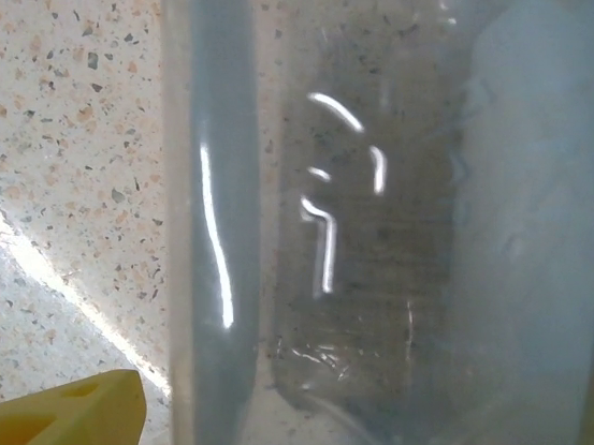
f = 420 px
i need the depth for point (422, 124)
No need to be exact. 123mm
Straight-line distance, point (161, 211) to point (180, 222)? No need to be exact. 7mm
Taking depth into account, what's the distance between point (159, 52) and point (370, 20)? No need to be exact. 61mm
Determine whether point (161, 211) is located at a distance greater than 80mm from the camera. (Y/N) Y
